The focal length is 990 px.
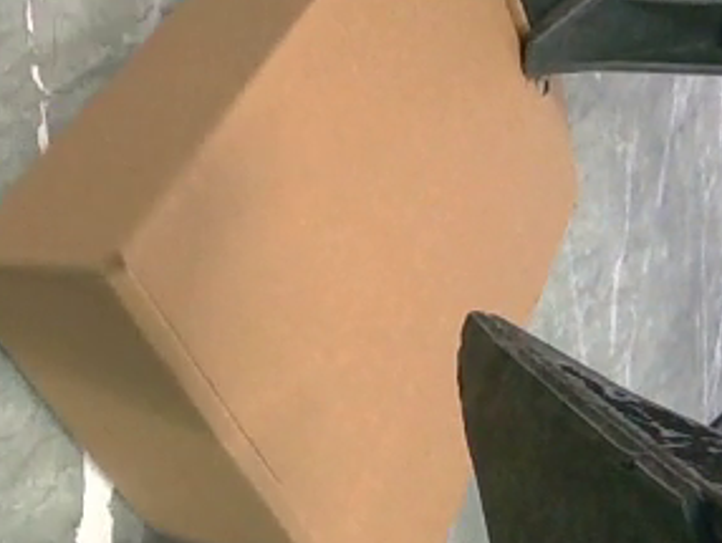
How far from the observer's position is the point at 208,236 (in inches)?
7.46

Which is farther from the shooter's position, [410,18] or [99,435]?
[410,18]

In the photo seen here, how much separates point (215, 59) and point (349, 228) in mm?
49

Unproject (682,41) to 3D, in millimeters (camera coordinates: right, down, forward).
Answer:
(101, -73, 328)

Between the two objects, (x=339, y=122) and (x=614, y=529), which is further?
(x=339, y=122)

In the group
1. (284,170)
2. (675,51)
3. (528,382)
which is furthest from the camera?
(675,51)

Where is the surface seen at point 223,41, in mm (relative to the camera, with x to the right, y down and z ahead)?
(-32, -53, 224)

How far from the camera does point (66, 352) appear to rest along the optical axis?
0.20m

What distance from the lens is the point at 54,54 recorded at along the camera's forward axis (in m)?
0.23

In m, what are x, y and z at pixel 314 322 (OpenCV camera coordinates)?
(-0.011, 0.011, 0.218)

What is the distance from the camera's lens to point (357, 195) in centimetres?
23.3

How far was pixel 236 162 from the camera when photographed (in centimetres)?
19.7

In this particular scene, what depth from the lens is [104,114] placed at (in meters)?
0.22

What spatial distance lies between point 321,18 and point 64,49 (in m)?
0.06

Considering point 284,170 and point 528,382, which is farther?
point 284,170

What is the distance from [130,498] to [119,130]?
92mm

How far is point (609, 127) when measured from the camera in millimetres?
509

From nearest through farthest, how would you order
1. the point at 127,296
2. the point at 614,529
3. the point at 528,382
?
the point at 614,529, the point at 528,382, the point at 127,296

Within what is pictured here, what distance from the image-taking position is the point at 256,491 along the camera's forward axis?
0.663ft

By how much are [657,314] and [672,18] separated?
0.26m

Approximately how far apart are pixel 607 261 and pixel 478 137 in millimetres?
232

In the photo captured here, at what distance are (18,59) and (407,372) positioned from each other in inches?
4.74

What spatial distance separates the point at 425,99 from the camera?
10.33 inches
